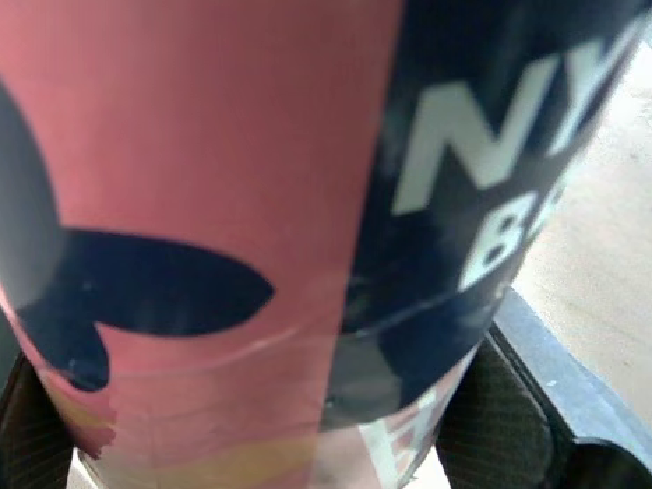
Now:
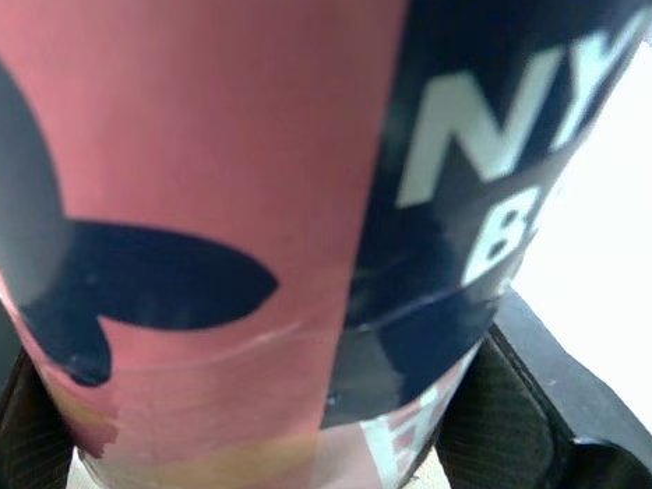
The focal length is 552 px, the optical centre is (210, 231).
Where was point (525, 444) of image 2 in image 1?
on the gripper
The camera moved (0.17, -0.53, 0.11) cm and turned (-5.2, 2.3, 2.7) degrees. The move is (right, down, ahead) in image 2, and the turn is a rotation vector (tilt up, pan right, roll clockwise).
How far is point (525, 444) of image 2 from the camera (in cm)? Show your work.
Same point in image 1: it moves with the camera, so can't triangulate
Depth ~ 6.1 cm
